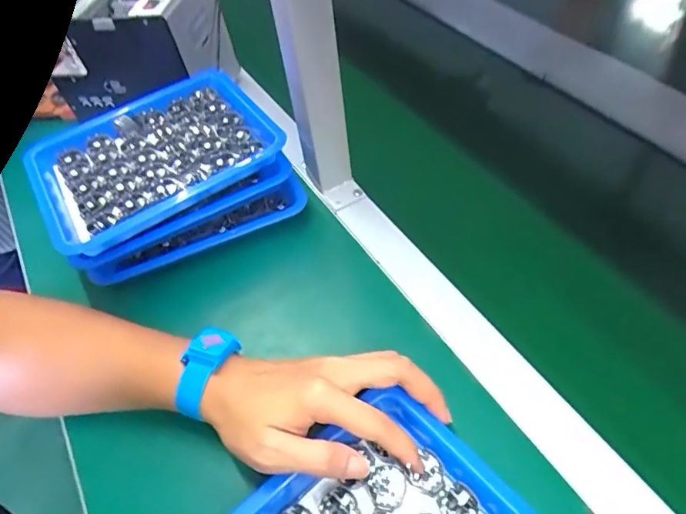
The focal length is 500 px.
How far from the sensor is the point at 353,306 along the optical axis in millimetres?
475

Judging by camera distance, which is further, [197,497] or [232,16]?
[232,16]

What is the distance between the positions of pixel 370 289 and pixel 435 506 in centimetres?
20.1

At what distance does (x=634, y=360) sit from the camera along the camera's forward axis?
387 millimetres

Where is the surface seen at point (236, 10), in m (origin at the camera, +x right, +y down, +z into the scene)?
(-0.141, -0.329, 0.669)

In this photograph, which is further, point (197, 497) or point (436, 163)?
point (436, 163)

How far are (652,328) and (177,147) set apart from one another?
45.4 centimetres

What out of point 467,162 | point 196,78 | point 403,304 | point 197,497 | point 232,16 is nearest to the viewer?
point 197,497

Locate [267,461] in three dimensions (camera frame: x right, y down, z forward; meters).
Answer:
(-0.046, 0.126, 0.309)

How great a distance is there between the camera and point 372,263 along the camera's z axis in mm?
483

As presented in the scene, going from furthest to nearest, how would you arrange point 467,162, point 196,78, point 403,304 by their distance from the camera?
1. point 196,78
2. point 467,162
3. point 403,304

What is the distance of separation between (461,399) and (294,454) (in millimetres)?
150

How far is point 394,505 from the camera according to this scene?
33.2 cm

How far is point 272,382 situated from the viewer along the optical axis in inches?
13.35

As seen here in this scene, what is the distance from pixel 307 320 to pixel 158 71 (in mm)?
337

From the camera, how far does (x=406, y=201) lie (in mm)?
598

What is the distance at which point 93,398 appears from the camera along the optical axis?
38.3cm

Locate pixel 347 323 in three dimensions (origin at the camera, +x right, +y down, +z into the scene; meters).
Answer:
(0.004, 0.062, 0.468)

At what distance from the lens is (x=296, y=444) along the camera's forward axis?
313 millimetres

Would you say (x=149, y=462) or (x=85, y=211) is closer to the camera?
(x=149, y=462)

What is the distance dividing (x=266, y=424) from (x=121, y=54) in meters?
0.47

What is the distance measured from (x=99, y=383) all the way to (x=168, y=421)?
2.36 inches

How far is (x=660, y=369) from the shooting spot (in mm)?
381
